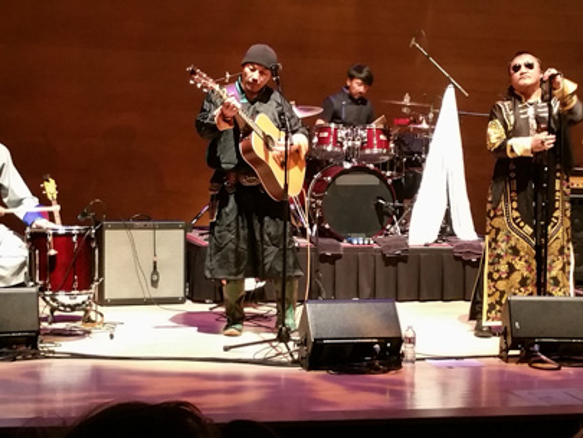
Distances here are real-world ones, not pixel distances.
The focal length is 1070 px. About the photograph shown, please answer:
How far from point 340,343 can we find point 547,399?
1.16 meters

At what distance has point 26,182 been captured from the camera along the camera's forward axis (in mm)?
11074

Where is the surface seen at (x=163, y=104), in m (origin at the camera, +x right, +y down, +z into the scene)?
(-1.33, -1.19, 11.23)

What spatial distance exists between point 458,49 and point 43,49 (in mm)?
4427

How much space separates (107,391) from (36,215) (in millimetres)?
2009

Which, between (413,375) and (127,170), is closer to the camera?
(413,375)

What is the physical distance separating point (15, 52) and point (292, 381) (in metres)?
6.63

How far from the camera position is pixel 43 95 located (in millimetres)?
10946

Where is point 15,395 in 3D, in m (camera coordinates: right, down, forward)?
(-1.26, 0.81, 4.99)

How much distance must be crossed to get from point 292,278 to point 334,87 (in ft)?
17.2

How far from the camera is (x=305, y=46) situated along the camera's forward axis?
1141 cm

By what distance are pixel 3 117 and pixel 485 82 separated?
5174 mm

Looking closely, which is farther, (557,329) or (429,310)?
(429,310)

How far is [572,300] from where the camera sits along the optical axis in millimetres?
5771

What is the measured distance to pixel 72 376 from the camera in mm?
5442

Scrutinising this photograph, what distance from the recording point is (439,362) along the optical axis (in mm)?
5879

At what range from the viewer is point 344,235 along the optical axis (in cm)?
895

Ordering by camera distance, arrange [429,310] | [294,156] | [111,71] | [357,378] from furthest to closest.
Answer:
[111,71] → [429,310] → [294,156] → [357,378]

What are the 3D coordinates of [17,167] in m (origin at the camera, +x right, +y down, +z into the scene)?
(-2.75, -0.52, 10.92)

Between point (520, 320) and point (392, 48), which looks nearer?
point (520, 320)

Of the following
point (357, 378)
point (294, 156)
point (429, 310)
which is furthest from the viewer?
point (429, 310)

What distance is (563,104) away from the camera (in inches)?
251

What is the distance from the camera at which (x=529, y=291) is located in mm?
6495
